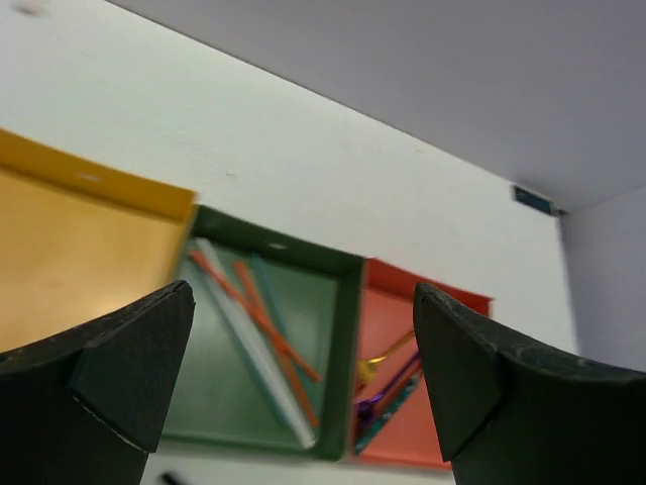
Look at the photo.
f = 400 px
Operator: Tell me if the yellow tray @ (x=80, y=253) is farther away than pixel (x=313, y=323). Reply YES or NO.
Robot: NO
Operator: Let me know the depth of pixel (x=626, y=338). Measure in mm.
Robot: About 625 millimeters
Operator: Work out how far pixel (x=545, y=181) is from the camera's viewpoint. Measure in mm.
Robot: About 688 millimeters
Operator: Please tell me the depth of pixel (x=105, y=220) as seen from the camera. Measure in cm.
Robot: About 37 centimeters
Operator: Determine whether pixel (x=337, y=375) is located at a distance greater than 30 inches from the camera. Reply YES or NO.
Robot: NO
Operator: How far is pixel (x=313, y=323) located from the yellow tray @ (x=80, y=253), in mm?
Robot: About 240 millimeters
